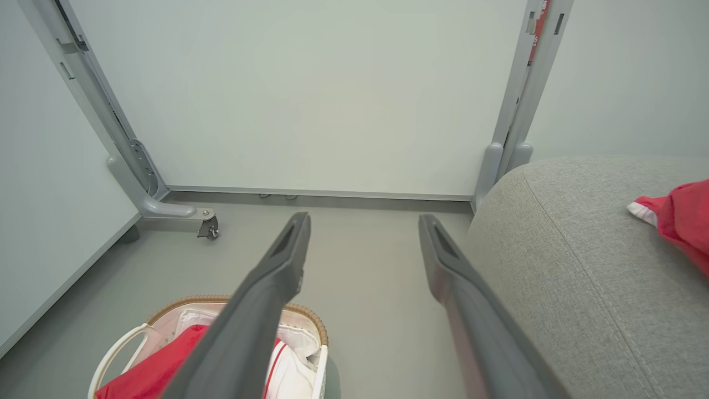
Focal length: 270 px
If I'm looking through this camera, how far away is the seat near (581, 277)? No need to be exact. The camera sees the seat near (581, 277) at a depth of 246 millimetres.
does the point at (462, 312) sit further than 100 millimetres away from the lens nope
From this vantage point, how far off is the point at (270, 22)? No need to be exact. From where the picture was taken, the point at (270, 22) is about 550 millimetres away.
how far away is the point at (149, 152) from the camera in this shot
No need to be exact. The distance from the camera to the point at (149, 152) is 783 millimetres.
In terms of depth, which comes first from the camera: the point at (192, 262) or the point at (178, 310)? Of the point at (178, 310) and the point at (192, 262), the one nearer the lens is the point at (178, 310).
